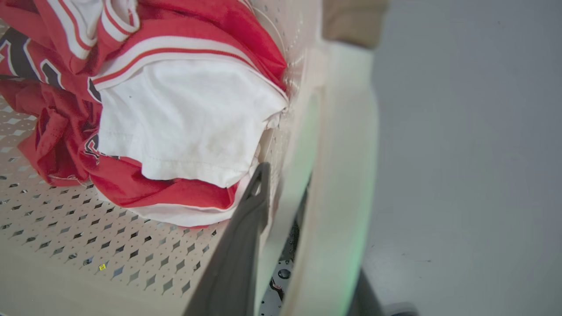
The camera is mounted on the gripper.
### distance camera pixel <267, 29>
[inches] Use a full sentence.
The camera is separated from pixel <267, 29> by 8.0 in.

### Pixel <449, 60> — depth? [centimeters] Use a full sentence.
From the lens, pixel <449, 60> is about 20.1 cm away.

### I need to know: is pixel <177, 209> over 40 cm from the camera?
nope

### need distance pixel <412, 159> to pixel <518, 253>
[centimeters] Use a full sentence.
The segment joining pixel <412, 159> and pixel <518, 253> has a length of 19.6 cm.

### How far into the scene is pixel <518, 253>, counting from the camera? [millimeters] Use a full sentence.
In camera coordinates, pixel <518, 253> has a depth of 252 mm.

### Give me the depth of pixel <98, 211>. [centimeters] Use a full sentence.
The camera sees pixel <98, 211> at a depth of 21.3 cm.

